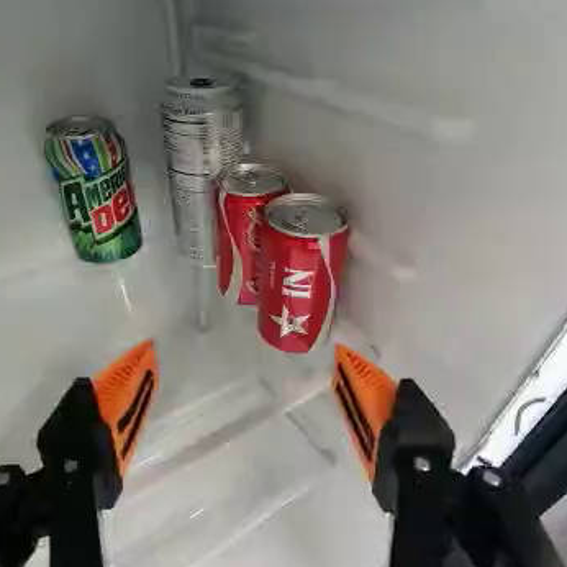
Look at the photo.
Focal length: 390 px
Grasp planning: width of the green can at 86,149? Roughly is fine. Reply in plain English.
2 in, roughly.
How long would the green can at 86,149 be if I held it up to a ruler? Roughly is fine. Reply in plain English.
It comes to about 5 in.
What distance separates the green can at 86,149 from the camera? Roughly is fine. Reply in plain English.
It's 12 in away.
